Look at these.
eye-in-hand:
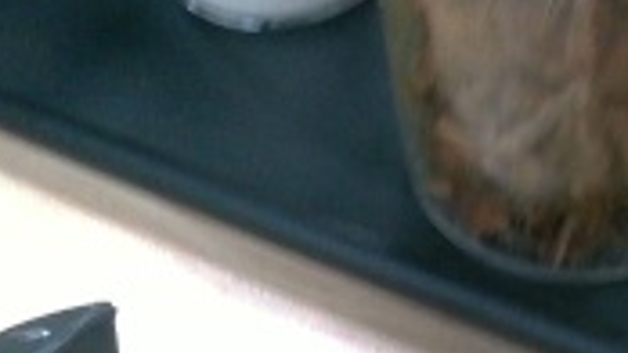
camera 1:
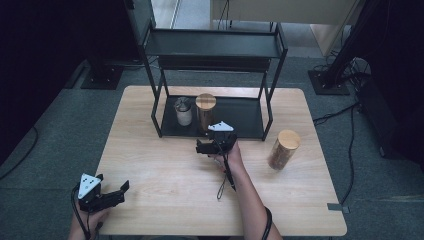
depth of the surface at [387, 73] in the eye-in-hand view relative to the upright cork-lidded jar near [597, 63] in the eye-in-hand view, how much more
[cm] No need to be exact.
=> 7
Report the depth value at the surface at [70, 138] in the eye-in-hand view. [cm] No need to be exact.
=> 17
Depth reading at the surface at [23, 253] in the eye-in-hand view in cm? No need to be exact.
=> 17
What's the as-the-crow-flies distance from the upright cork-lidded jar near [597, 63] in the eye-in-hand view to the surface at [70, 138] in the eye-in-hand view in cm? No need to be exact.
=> 11
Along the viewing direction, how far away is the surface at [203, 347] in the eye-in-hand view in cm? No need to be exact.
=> 14
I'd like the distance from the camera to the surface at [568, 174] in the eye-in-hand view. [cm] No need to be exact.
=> 11
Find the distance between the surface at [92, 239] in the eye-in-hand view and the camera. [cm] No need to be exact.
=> 17
